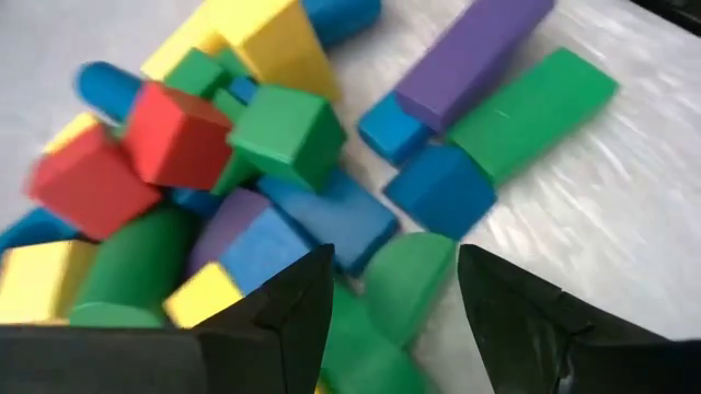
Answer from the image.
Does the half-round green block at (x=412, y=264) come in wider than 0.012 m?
yes
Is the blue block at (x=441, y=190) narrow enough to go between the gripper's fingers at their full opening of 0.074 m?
yes
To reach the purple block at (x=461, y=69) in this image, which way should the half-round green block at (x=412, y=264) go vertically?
up
